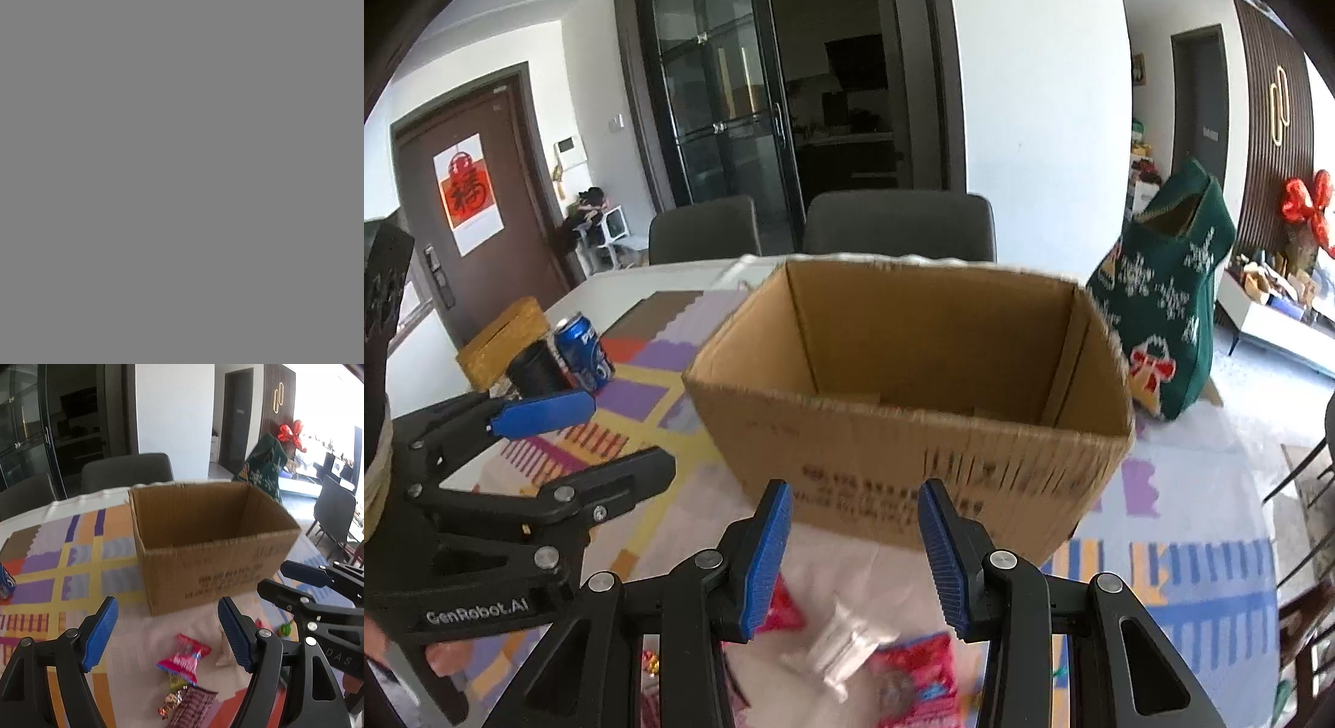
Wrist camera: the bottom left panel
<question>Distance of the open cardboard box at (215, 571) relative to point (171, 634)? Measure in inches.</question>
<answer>About 4.8 in apart.</answer>
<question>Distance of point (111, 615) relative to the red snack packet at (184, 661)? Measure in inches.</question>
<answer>About 5.4 in apart.</answer>
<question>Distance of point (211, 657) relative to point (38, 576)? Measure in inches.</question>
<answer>About 15.2 in apart.</answer>
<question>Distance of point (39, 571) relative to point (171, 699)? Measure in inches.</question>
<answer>About 14.8 in apart.</answer>
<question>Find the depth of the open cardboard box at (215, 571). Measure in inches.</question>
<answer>Estimated at 8.0 in.</answer>
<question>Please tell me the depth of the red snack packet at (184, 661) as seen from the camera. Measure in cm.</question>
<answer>That's 17.9 cm.</answer>
